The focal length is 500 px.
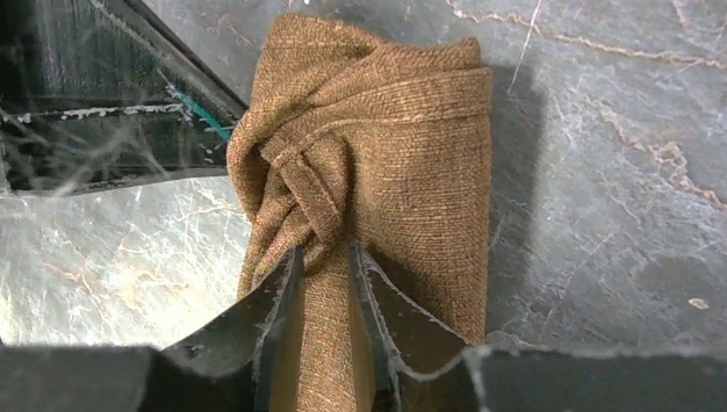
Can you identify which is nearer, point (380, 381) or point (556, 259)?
point (380, 381)

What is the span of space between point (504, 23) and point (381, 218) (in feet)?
0.208

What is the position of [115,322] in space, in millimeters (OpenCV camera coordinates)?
(-126, 59, 247)

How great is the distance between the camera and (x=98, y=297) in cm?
25.5

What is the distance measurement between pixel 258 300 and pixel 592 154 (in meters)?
0.089

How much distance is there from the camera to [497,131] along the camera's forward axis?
14.2cm

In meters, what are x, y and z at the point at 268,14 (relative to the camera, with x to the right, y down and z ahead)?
(-0.036, -0.072, 0.186)

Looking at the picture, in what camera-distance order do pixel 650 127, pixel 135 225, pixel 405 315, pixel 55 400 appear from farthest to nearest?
1. pixel 135 225
2. pixel 650 127
3. pixel 405 315
4. pixel 55 400

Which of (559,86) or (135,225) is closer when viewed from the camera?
(559,86)

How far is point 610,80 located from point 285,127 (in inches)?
3.44

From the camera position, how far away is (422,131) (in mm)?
129

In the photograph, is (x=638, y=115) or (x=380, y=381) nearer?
(x=380, y=381)

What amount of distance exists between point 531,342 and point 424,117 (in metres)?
0.067

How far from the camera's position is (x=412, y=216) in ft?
0.442

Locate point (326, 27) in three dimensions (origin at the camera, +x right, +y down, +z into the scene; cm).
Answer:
(-1.1, -5.4, 15.0)

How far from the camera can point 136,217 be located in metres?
0.235

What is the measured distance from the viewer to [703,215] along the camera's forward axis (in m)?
0.118

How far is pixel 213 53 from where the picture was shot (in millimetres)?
203

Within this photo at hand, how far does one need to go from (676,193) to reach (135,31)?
0.144m

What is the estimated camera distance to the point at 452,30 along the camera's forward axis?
0.148 metres

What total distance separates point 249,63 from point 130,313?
5.40 inches

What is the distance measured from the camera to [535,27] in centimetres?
13.5

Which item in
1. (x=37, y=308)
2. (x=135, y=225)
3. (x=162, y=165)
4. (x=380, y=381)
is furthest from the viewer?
(x=37, y=308)
